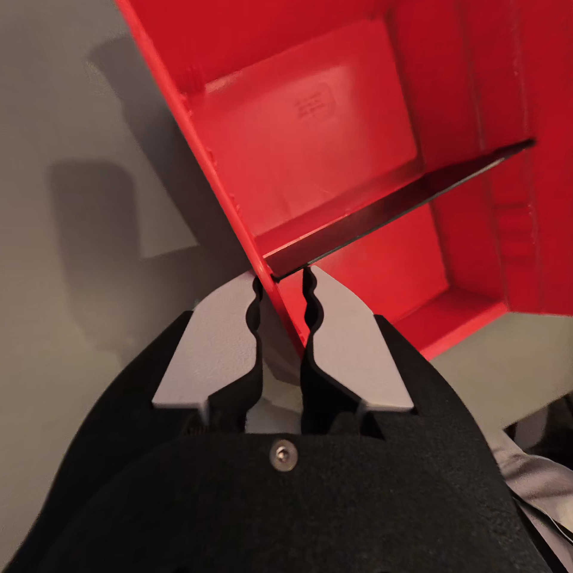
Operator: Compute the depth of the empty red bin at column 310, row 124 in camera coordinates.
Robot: around 201 mm
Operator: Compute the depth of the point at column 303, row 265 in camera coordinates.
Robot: around 136 mm
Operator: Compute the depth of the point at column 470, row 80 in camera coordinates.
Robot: around 177 mm
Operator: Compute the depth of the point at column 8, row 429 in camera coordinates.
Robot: around 195 mm
